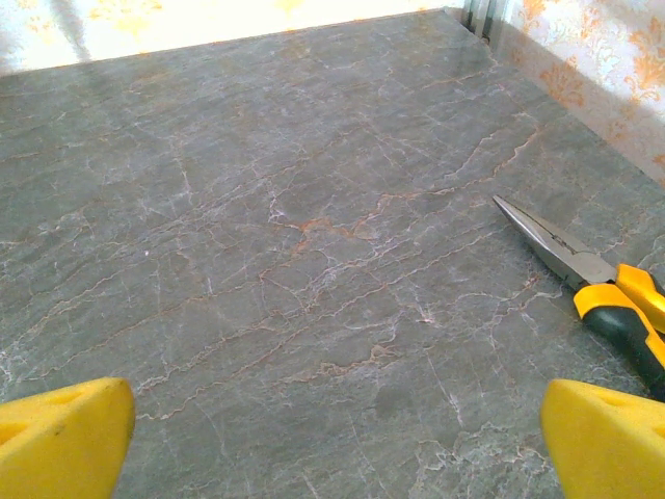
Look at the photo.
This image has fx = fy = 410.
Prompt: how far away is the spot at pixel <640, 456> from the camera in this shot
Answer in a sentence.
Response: It's about 6.5 centimeters away.

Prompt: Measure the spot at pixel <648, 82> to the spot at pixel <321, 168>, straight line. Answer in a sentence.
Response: I'd say 25.2 centimeters.

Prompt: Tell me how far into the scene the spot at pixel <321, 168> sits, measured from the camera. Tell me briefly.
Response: 25.9 centimeters, roughly.

